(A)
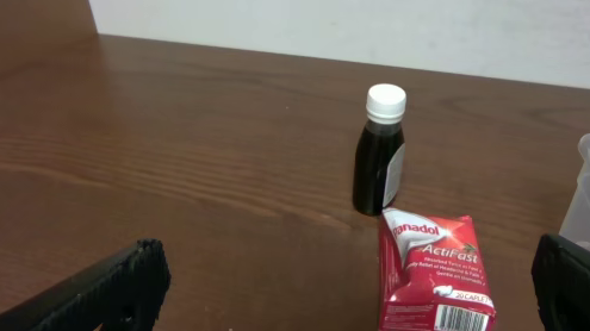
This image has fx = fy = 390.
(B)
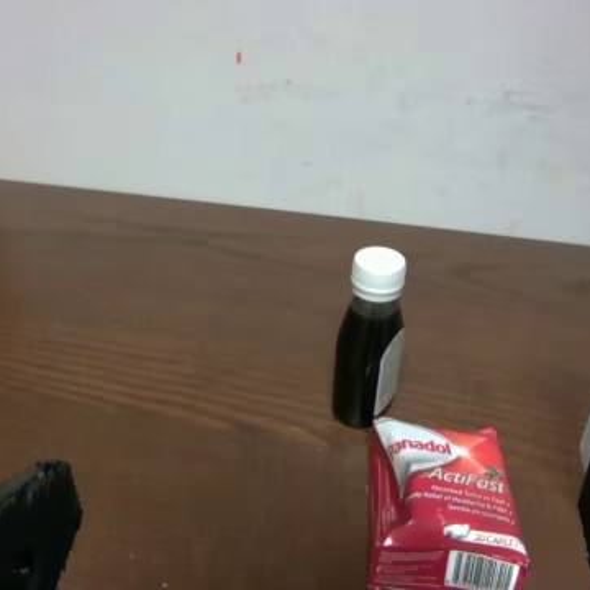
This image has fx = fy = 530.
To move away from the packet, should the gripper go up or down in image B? Up
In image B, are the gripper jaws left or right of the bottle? Left
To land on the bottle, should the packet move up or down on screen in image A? Up
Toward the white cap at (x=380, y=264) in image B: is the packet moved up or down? Up
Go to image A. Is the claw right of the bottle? No
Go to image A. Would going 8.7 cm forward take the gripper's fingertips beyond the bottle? No
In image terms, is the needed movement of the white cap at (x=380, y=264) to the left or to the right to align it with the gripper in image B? Left
